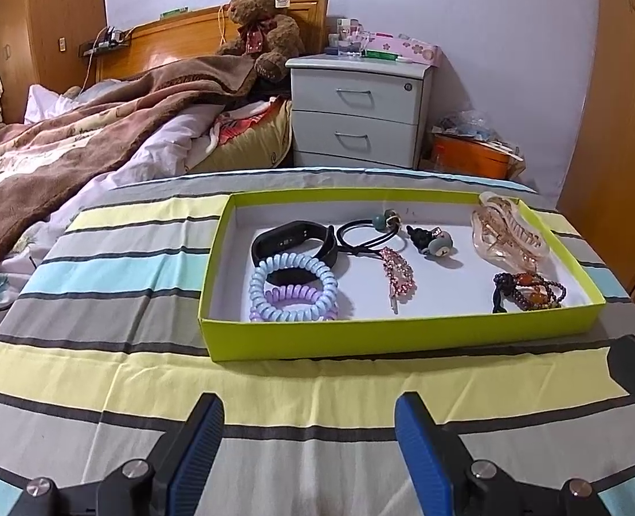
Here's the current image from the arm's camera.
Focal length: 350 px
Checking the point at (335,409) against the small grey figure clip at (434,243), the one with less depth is the point at (335,409).
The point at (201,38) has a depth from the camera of 55.3 inches.
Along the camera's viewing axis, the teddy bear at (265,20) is 41.0 inches out.
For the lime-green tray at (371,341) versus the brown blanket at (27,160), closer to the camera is the lime-green tray.
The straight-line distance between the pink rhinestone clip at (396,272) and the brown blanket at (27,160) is 43.7 inches.
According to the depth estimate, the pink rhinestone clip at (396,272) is 10.0 inches from the camera.
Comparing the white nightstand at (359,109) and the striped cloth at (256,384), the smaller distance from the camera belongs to the striped cloth.
